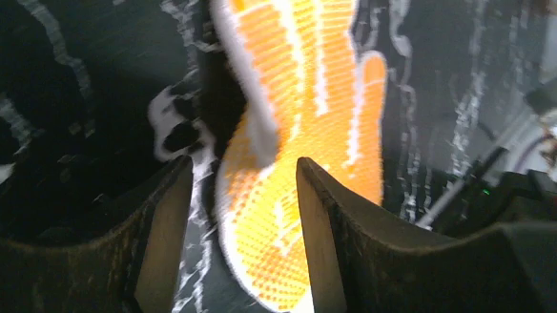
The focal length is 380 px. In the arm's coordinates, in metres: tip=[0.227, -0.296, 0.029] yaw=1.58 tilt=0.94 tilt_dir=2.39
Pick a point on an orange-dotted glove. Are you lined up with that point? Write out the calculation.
Orange-dotted glove: pixel (314, 95)
Where the gripper would land if lowered straight down: (219, 155)
Error right in the image: about 0.055 m
Error up in the image: about 0.019 m
Image right, in the arm's axes = (cos(yaw), sin(yaw)) = (cos(1.58), sin(1.58)) = (-0.009, 1.000)
Image up, in the arm's axes = (-sin(yaw), cos(yaw)) = (-1.000, -0.009)
Move = error right * image right + error up * image up = 0.055 * (-0.009, 1.000) + 0.019 * (-1.000, -0.009) = (-0.019, 0.055) m
Goal = tip + move = (0.227, -0.296) + (-0.019, 0.055) = (0.208, -0.241) m
Length of the move = sqrt((-0.019)^2 + 0.055^2) = 0.058 m
Lined up (within 0.02 m)? 0.058 >= 0.02, so no
